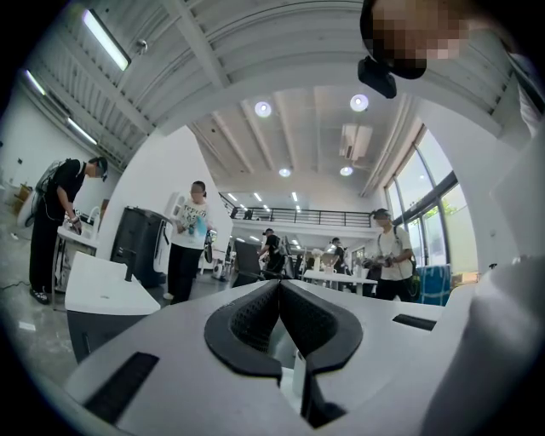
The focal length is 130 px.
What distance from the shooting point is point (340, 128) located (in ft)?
12.863

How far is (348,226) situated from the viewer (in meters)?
5.266

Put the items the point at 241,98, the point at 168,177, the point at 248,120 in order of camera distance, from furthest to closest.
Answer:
the point at 248,120, the point at 168,177, the point at 241,98

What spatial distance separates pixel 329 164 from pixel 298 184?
1.779m

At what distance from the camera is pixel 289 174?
6.612m

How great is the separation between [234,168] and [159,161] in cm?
537.1

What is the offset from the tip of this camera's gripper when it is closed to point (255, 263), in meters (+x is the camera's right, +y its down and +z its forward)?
(-0.258, 0.555, 1.474)

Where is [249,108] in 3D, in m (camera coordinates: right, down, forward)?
(-0.990, -4.063, 3.959)

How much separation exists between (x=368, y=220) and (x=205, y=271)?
681.0cm

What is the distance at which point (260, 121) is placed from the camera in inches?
174.85

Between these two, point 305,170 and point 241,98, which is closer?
point 241,98

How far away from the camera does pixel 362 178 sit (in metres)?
5.557

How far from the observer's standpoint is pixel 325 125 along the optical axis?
13.134 ft

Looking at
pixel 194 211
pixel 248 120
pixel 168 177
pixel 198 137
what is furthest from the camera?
pixel 198 137

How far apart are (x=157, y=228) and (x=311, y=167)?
254.57 inches

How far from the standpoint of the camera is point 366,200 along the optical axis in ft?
17.717

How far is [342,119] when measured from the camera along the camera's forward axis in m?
3.595

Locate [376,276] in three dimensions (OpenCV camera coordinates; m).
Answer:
(1.784, 1.060, 1.798)

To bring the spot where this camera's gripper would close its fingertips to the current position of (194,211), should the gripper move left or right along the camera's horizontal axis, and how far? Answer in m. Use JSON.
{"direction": "left", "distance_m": 1.003}

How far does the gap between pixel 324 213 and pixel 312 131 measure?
3579 mm

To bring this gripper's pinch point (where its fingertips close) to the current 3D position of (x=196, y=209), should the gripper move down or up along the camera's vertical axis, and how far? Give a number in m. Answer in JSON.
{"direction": "up", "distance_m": 0.143}

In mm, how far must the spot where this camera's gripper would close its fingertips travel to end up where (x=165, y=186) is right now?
3260

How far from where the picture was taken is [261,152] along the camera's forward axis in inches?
233.18

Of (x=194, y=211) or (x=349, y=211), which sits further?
(x=349, y=211)

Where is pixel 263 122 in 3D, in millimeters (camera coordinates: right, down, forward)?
(-473, -3769, 4463)

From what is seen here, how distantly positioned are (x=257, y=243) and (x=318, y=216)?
3479 millimetres
